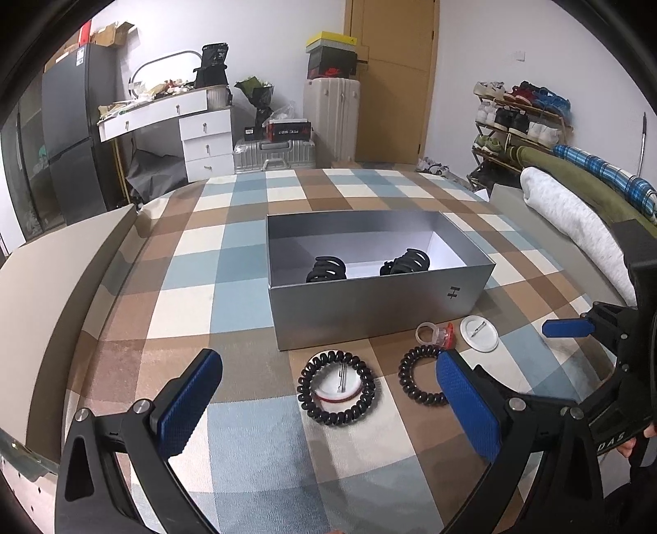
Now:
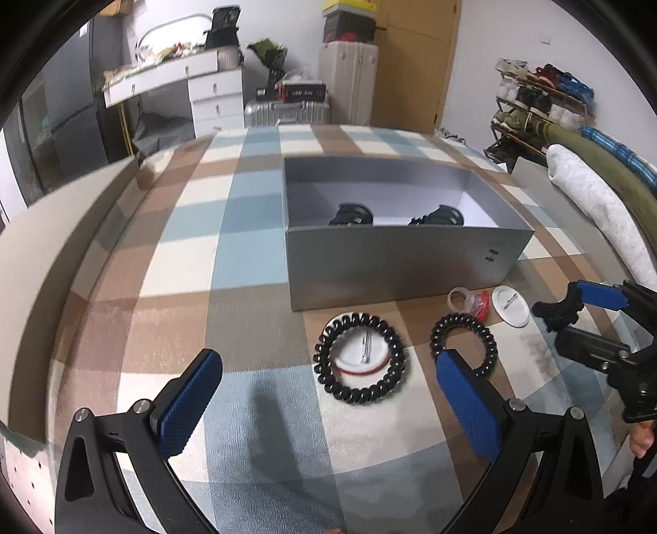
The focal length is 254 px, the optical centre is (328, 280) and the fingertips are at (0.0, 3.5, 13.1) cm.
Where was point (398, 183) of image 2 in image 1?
[371, 231]
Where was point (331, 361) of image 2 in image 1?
[312, 391]
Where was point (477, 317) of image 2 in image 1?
[444, 347]
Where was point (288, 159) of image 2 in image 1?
[271, 218]
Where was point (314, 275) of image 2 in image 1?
[296, 322]
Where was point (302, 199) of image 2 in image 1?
[285, 252]
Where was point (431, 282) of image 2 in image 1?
[400, 319]
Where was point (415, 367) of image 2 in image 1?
[385, 394]
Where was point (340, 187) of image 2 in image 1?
[318, 238]
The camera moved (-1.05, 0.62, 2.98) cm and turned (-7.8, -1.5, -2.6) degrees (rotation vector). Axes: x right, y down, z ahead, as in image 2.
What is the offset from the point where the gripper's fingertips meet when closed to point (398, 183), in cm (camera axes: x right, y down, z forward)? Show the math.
Same point in image 1: (371, 231)
Lens distortion: too large to triangulate
Depth by eye ≈ 20.5 cm
Right of the camera ≈ 6.2 cm
Down from the camera ≈ -8.6 cm
Offset = (right, down, depth) - fingertips = (6.2, -8.6, 20.5) - (0.0, 3.5, 13.1) = (6.2, -12.1, 7.4) cm
Between the fingers? no
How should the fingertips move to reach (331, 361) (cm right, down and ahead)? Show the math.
Same point in image 1: (312, 391)
Lens distortion: too large to triangulate
Depth by eye ≈ 13.6 cm
Right of the camera ≈ 0.2 cm
Down from the camera ≈ 4.5 cm
Offset = (right, down, depth) - fingertips = (0.2, 4.5, 13.6) - (0.0, 3.5, 13.1) = (0.2, 1.0, 0.5) cm
Between the fingers? maybe
